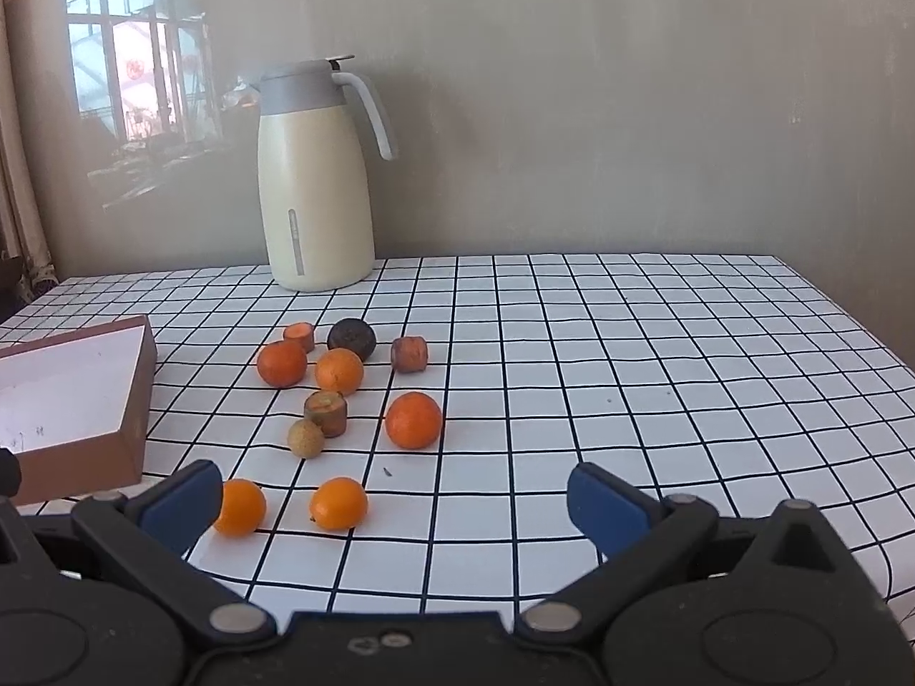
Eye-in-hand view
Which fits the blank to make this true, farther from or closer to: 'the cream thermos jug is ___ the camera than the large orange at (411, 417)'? farther from
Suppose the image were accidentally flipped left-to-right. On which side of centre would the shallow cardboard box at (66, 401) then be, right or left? right
